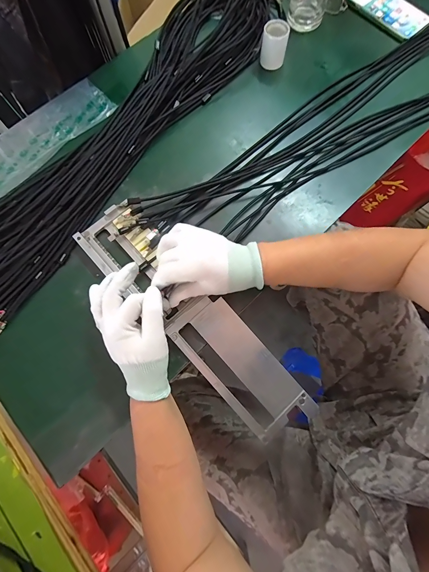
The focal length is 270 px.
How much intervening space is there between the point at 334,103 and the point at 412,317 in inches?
14.72

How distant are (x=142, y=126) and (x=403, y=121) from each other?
429mm

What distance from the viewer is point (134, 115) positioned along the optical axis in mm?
434

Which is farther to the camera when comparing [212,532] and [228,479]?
[228,479]

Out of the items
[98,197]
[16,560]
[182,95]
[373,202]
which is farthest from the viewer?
[373,202]

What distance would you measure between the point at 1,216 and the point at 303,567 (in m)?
0.57

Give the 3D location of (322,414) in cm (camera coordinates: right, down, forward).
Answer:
(17.4, 20.8, 43.8)

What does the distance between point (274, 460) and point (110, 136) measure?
0.60m

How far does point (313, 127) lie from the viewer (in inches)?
18.33

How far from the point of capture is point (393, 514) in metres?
0.20

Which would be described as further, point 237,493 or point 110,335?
point 237,493

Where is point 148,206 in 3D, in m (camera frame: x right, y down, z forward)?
(-0.101, -0.123, 0.416)

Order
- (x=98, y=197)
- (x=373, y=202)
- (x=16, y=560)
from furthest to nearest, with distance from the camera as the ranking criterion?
(x=373, y=202)
(x=98, y=197)
(x=16, y=560)

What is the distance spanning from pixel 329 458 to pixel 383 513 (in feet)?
0.63

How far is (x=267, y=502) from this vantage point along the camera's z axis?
452 millimetres

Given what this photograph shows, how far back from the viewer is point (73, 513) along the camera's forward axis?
549 mm

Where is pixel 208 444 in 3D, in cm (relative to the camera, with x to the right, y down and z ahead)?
(-1.0, 28.9, 49.4)

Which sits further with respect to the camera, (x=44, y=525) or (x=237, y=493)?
(x=237, y=493)

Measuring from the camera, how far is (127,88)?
502 mm

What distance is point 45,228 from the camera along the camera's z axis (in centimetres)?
40.3

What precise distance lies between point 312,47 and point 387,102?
17.2cm

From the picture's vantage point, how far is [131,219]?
39.5 cm

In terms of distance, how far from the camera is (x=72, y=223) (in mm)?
406
